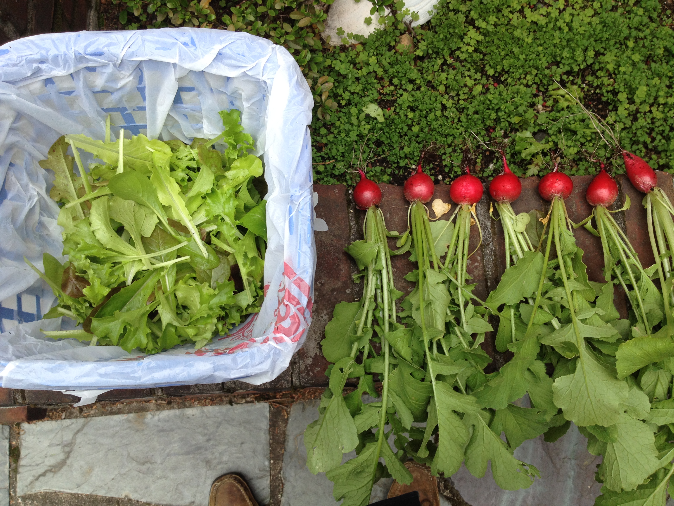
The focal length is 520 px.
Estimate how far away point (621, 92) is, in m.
0.591
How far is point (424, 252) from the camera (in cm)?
48.8
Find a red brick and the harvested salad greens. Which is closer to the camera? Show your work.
Red brick: at (327, 279), depth ≈ 52.1 cm
Harvested salad greens: at (158, 239), depth ≈ 45.4 cm
Comparison: 45.4 < 52.1
Answer: harvested salad greens
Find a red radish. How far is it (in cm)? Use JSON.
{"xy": [505, 185], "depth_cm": 51.6}
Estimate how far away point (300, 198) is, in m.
0.429
